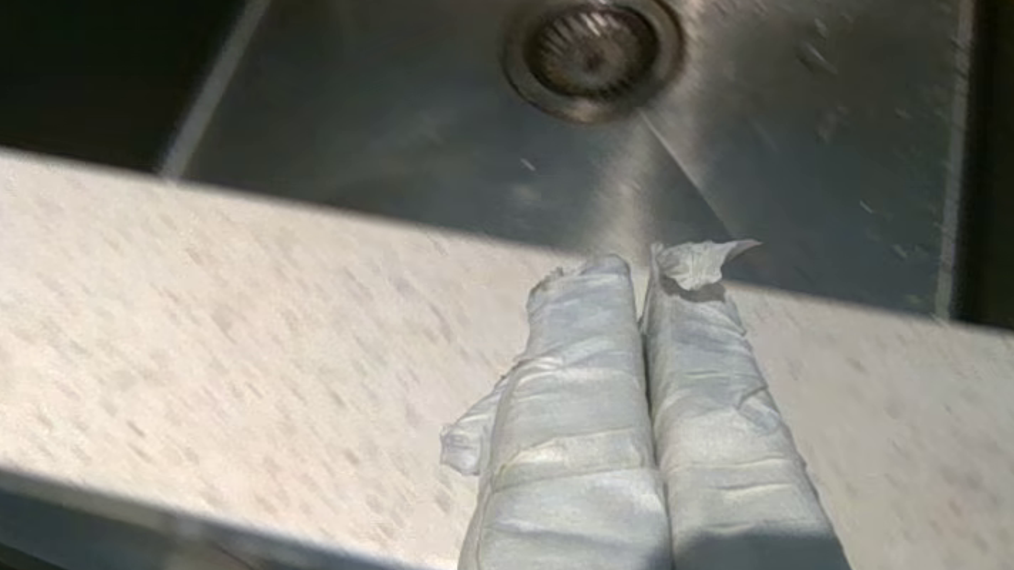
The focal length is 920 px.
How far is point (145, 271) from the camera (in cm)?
28.5
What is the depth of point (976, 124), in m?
0.537
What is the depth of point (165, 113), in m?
0.574
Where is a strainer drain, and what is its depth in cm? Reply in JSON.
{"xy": [594, 37], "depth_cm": 60.4}
